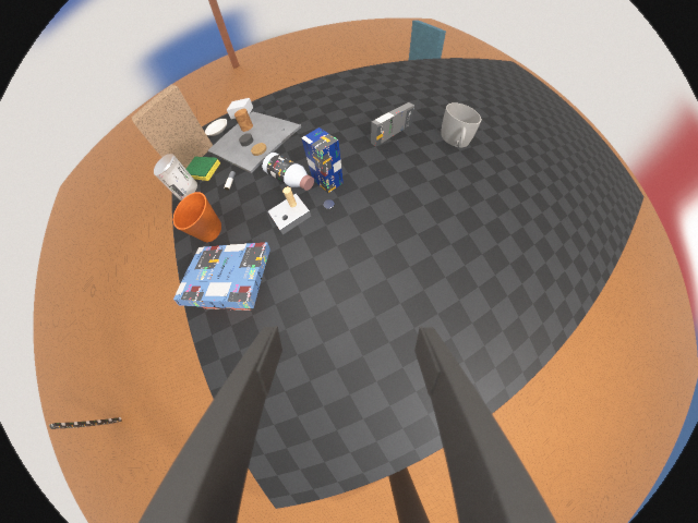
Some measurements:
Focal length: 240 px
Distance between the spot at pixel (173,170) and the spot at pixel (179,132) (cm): 14.0
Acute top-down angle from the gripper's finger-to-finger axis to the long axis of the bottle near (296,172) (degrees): 37
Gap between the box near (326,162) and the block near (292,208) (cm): 5.4
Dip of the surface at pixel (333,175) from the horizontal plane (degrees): 90
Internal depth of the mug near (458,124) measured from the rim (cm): 7.6
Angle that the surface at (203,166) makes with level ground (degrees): 1
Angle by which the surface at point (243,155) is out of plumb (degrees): 90
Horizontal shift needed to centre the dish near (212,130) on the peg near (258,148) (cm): 24.7
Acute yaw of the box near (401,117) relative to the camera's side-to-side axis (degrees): 43
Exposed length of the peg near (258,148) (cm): 0.8
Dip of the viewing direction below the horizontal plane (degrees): 70
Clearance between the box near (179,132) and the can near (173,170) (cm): 5.5
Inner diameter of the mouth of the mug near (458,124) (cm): 8.8
